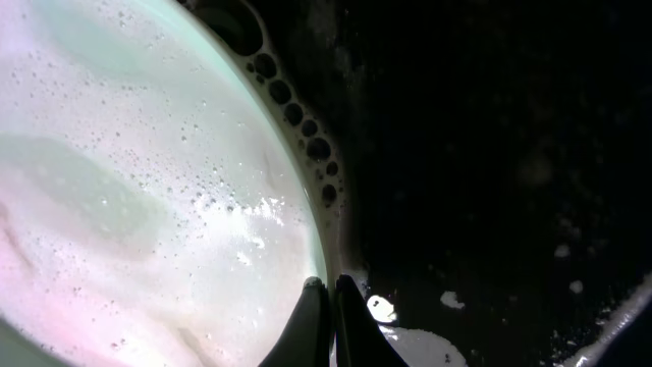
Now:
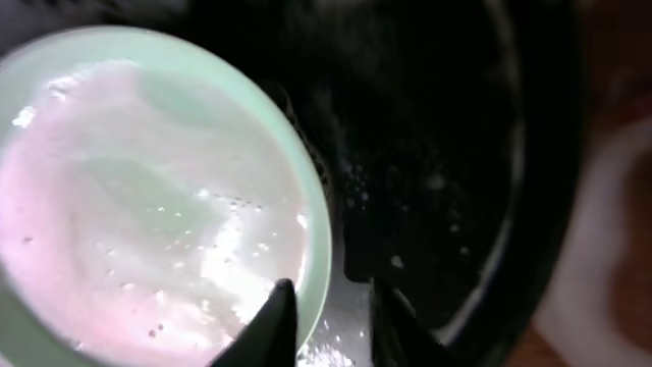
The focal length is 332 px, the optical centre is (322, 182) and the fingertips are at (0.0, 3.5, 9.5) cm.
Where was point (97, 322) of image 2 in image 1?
[59, 327]
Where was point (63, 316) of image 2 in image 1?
[24, 316]
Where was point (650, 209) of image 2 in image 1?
out of view
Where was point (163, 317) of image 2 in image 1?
[123, 331]
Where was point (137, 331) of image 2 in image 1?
[99, 342]
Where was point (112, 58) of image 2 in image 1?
out of view
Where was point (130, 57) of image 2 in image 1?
out of view
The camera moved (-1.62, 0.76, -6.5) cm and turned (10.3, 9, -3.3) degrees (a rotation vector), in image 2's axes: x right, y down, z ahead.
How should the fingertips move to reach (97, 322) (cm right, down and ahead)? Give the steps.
In image 1: (59, 327)
Lens distortion: small
With the camera's turn undone = (59, 327) rotated by (-10.3, -9, 3.3) degrees = (-91, 417)
Shift in x = -91 − 97 = -188 px
Pixels from centre = -91 − 322 = -413 px
Depth = (focal length × move right − pixels from centre × move ahead) / shift = (332 × (-1.62) − (-413) × (-6.5)) / (-188) = (-537.84 − 2684.5) / (-188) = -3222.34 / (-188) = 17.1 cm
Right of the camera ≈ -11.8 cm
Down from the camera ≈ 7.3 cm
From the fingertips = (right, down, depth) − fingertips = (-11.8, 7.3, 17.1) − (0.0, 3.5, 9.5) = (-11.8, 3.8, 7.6) cm
Would closing now pinch that exact spot? no
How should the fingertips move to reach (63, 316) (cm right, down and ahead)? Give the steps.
In image 1: (24, 316)
Lens distortion: small
With the camera's turn undone = (24, 316) rotated by (-10.3, -9, 3.3) degrees = (-141, 402)
Shift in x = -141 − 63 = -204 px
Pixels from centre = -141 − 322 = -463 px
Depth = (focal length × move right − pixels from centre × move ahead) / shift = (332 × (-1.62) − (-463) × (-6.5)) / (-204) = (-537.84 − 3009.5) / (-204) = -3547.34 / (-204) = 17.4 cm
Right of the camera ≈ -13.8 cm
Down from the camera ≈ 7.2 cm
From the fingertips = (right, down, depth) − fingertips = (-13.8, 7.2, 17.4) − (0.0, 3.5, 9.5) = (-13.8, 3.7, 7.9) cm
Would closing now pinch that exact spot? no
